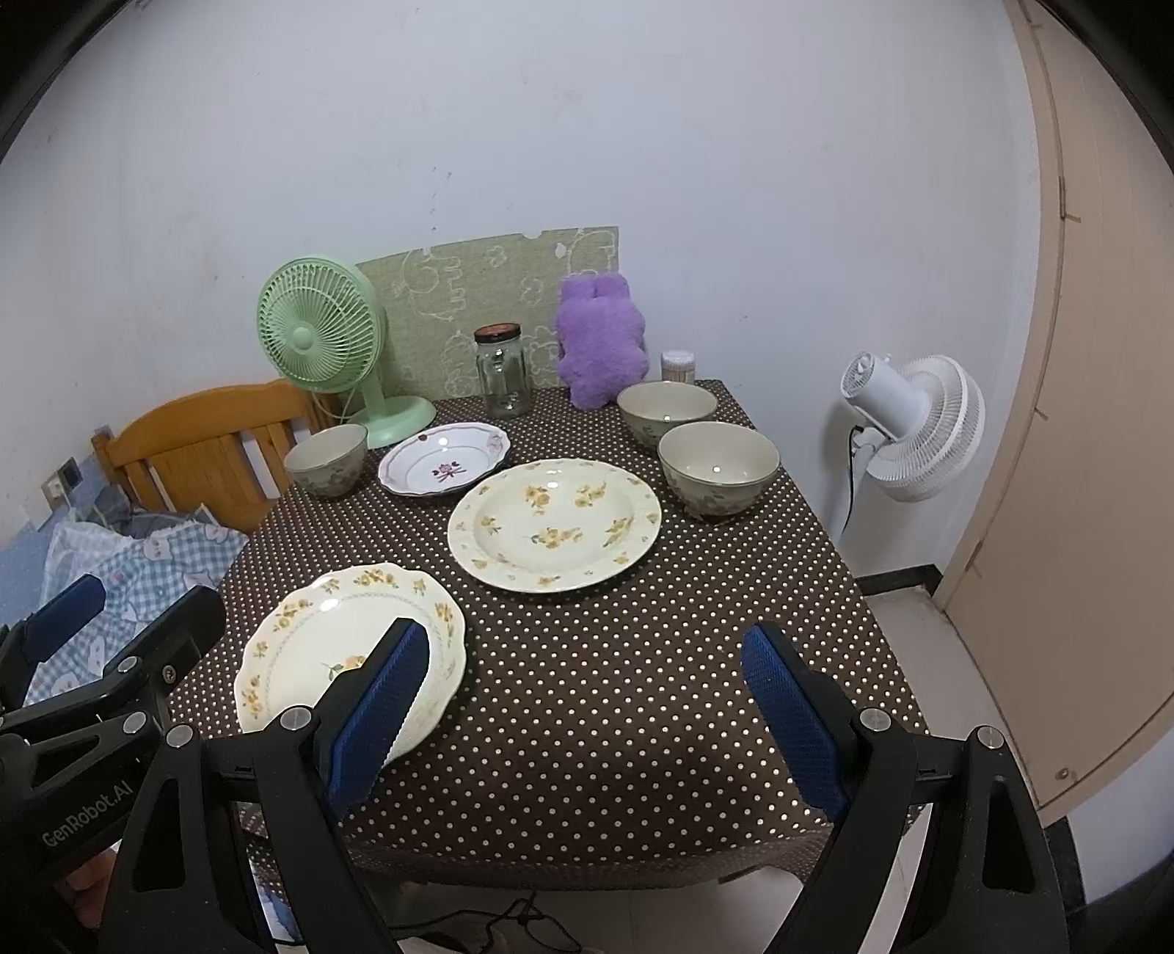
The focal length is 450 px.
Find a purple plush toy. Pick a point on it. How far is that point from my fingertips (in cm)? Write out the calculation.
Where the fingertips would meet: at (587, 627), depth: about 12.9 cm
Purple plush toy: at (596, 323), depth: about 64.7 cm
Ahead = object depth - fingertip depth = 64.7 - 12.9 = 51.8 cm
Right of the fingertips: about 1.9 cm
Down from the fingertips: about -30.7 cm
Distance = sqrt(ahead^2 + right^2 + down^2) = sqrt(51.8^2 + 1.9^2 + (-30.7)^2) = 60.2 cm
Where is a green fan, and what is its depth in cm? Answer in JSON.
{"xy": [320, 312], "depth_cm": 48.6}
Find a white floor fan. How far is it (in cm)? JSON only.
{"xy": [923, 409], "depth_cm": 60.4}
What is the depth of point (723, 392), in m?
0.736
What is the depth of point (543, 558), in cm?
42.1
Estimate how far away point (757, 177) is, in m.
0.570
